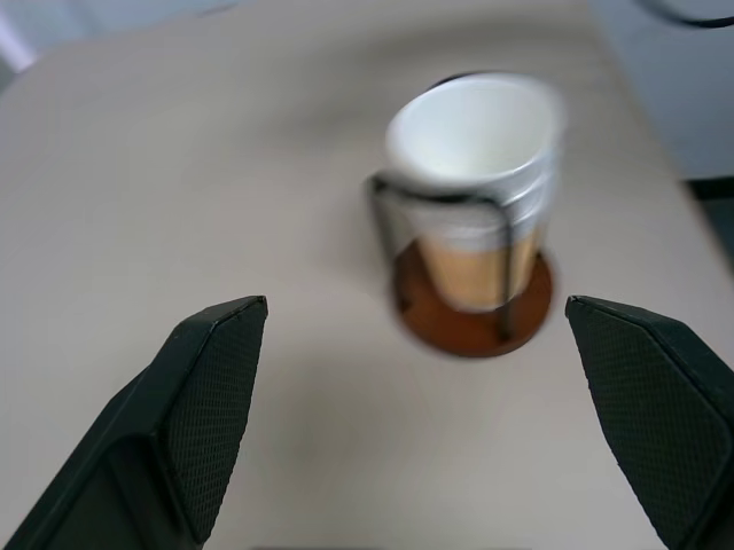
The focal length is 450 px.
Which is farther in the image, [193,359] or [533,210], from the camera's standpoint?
[533,210]

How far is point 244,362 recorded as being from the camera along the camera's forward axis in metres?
0.09

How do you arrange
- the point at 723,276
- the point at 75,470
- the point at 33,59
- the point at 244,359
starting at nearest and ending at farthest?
the point at 75,470 → the point at 244,359 → the point at 723,276 → the point at 33,59

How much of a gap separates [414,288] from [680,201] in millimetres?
193

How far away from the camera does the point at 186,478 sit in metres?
0.06

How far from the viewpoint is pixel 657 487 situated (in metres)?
0.07

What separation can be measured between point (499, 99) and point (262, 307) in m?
0.16

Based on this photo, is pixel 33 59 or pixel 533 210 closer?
pixel 533 210

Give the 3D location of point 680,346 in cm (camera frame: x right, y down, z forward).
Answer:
(4.9, 1.1, 7.0)

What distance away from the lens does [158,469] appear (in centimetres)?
5.9

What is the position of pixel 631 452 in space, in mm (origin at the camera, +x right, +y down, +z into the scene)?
(46, 30, 78)

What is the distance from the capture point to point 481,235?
203 mm

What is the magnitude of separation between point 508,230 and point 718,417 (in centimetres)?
14.8

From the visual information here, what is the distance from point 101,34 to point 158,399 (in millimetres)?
948

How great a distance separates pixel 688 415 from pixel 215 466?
0.07 metres

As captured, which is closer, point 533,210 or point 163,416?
point 163,416

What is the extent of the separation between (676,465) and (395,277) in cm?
24.8

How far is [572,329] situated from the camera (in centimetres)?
10.3

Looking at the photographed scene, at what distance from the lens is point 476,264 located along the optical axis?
0.23 meters

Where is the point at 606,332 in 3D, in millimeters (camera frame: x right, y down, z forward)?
(47, 11, 88)

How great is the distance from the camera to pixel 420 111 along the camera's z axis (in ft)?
0.70

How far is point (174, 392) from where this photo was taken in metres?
0.06

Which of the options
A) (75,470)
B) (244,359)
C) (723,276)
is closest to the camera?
(75,470)
